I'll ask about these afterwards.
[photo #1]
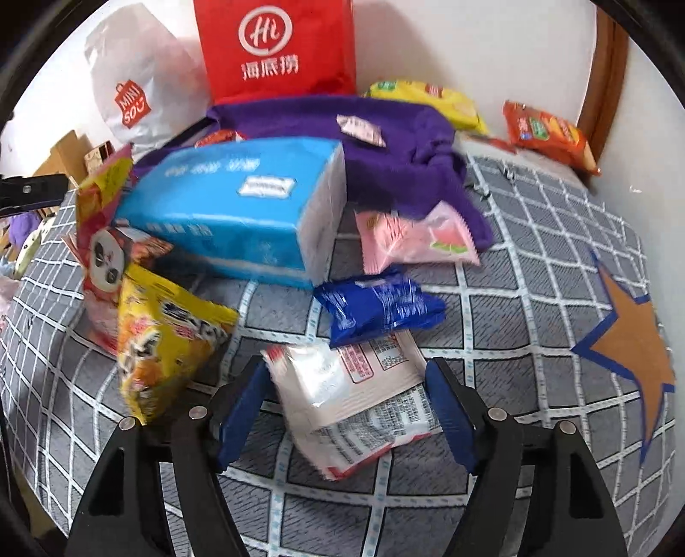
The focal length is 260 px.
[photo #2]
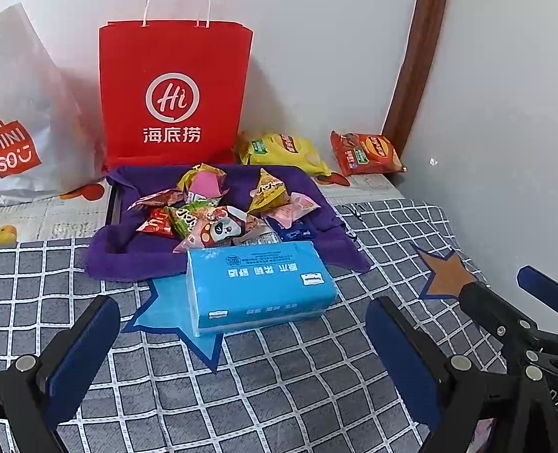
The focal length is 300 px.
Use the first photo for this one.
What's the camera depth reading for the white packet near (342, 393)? It's about 99 mm away.
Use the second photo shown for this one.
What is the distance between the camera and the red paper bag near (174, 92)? I'd say 411 mm.
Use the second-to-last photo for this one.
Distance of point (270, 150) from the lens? It's 136 mm away.
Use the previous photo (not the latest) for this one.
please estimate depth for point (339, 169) Depth: 148 mm.
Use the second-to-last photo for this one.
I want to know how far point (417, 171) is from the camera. Maybe 162 mm.
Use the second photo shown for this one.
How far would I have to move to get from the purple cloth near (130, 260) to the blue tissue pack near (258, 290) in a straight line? Looks like 152 mm.
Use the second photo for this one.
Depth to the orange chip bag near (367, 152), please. Looks like 684 mm.
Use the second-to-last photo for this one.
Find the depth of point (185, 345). Its depth is about 93 mm.
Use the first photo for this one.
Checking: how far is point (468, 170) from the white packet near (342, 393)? I get 236 mm.
